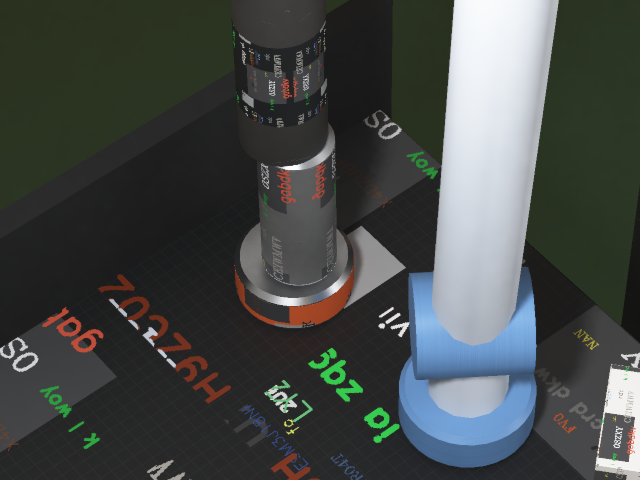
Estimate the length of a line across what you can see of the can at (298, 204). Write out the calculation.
Physical size ≈ 5.2 cm
Opposite edges: (259, 207), (335, 203)
Size in pixels = sqrt((335 - 259)^2 + (207 - 203)^2) = 76 px
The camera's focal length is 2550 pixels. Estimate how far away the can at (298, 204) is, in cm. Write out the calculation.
Distance from the camera = focal length * physical size / size in pixels = 2550 * 5.2 / 76 = 174.5 cm
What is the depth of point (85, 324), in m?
1.812
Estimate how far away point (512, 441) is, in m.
1.722
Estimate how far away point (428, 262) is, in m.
1.843
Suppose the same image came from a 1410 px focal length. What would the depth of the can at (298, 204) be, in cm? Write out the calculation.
Distance from the camera = focal length * physical size / size in pixels = 1410 * 5.2 / 76 = 96.5 cm
